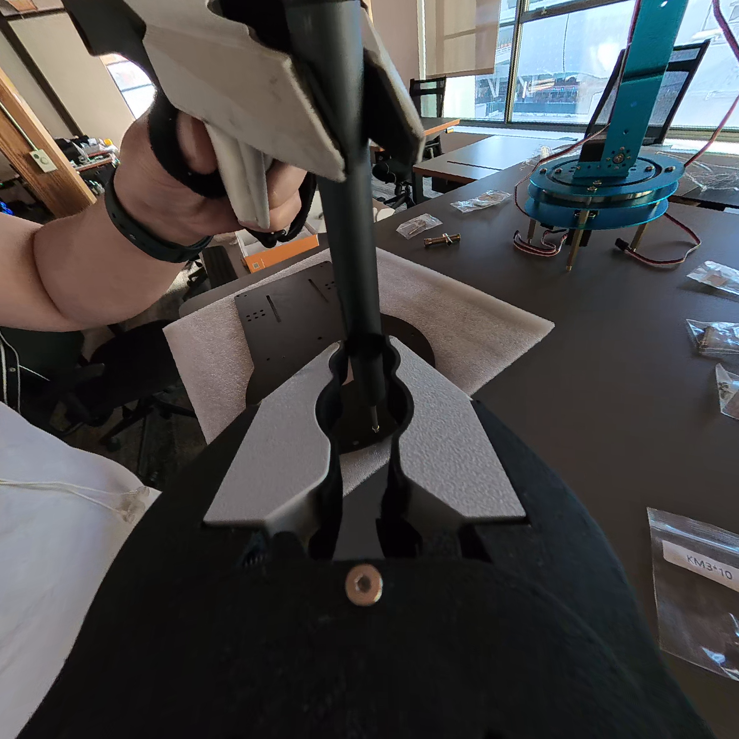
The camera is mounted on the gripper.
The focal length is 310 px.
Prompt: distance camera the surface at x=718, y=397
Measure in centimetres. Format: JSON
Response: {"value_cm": 19.9}

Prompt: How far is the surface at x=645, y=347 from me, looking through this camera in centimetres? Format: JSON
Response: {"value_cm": 23.5}

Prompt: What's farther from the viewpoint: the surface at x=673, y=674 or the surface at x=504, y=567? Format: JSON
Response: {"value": "surface at x=673, y=674"}

